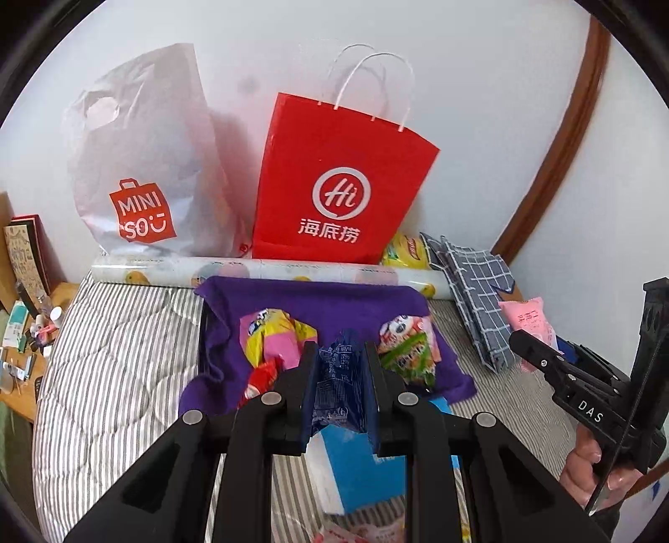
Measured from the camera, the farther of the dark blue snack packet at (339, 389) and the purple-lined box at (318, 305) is the purple-lined box.
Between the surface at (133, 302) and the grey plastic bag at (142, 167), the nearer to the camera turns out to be the grey plastic bag at (142, 167).
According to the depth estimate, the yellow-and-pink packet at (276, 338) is 25 cm from the camera.
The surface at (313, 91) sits 32 cm from the camera.
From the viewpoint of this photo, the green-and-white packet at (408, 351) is 32 cm away.
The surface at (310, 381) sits 9 cm from the camera.
